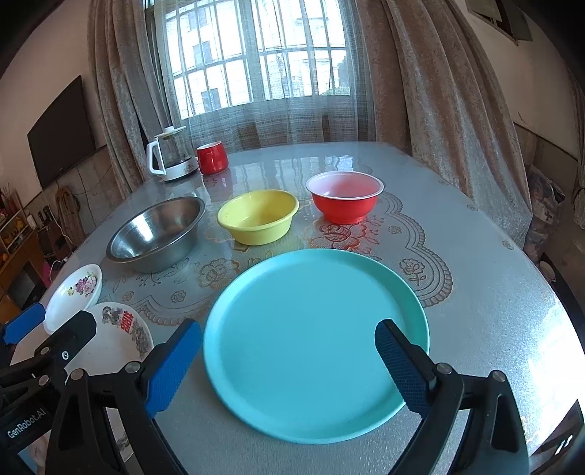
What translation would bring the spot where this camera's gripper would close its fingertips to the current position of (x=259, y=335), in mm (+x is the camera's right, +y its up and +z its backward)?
(-27, -37, -67)

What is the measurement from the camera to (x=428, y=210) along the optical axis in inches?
13.18

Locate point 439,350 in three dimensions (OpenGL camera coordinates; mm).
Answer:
(137, -87, -157)

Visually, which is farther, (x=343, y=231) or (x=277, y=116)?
(x=277, y=116)

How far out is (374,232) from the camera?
0.302 metres

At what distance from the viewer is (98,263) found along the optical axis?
332 millimetres

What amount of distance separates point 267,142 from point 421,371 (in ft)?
3.741

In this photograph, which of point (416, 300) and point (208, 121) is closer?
point (416, 300)

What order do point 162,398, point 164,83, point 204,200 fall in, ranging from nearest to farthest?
point 162,398
point 204,200
point 164,83

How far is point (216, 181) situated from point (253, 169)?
0.355ft

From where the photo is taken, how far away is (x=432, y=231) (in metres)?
0.287

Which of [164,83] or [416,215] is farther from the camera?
[164,83]

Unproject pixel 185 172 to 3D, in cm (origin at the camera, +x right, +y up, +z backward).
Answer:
(-32.8, 26.4, -63.1)

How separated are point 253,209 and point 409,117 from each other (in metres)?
0.867

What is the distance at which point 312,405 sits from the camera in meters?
0.142

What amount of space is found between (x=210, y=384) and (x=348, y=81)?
120.1 cm

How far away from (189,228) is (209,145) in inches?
18.27

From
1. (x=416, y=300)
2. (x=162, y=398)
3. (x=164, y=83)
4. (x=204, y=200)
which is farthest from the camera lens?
(x=164, y=83)

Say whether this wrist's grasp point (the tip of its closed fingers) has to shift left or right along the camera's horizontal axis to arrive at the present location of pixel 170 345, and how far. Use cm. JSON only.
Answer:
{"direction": "left", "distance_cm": 5.1}

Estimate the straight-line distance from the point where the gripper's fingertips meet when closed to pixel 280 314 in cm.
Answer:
8.6

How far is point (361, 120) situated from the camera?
0.913 metres

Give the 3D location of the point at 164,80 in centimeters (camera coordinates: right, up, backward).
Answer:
(-62.0, 87.8, -74.3)

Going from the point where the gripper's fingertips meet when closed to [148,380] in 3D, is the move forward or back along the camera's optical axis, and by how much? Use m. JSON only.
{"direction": "back", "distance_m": 0.071}

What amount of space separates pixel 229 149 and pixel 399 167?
33.32 inches

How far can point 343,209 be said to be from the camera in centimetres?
29.3

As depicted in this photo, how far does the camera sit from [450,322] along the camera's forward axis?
0.175 metres

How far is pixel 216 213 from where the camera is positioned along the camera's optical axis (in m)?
0.404
